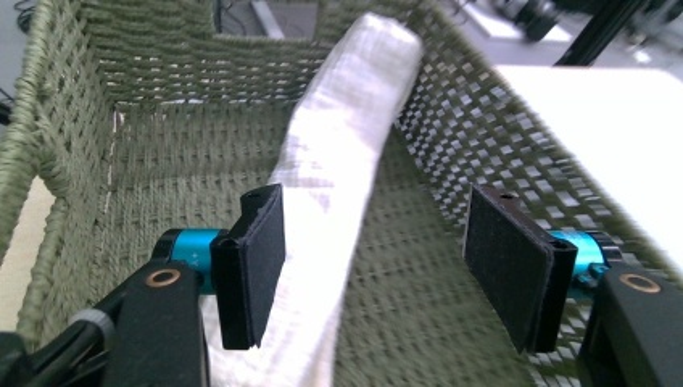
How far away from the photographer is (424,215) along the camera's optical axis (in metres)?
0.290

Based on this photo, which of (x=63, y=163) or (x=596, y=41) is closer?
(x=63, y=163)

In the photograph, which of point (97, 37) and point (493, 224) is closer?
point (493, 224)

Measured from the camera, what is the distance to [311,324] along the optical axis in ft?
0.603

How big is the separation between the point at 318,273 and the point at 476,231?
0.119 meters

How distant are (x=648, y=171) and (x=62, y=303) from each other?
0.564 metres

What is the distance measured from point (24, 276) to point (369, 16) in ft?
0.957

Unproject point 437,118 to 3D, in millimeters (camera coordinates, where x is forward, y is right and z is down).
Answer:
(288, 79, -62)

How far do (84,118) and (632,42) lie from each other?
3.547 m

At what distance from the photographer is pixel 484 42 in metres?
2.055

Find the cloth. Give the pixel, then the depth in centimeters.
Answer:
[339,186], 24.6 centimeters

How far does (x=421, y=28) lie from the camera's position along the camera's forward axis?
292 mm

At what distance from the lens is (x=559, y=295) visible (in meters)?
0.070

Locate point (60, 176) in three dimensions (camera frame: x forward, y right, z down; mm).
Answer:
(154, -125, -8)

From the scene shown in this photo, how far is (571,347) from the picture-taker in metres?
0.195

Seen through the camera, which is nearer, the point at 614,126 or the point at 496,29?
the point at 614,126

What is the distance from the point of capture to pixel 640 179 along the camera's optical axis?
404mm

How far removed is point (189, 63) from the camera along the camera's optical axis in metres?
0.281
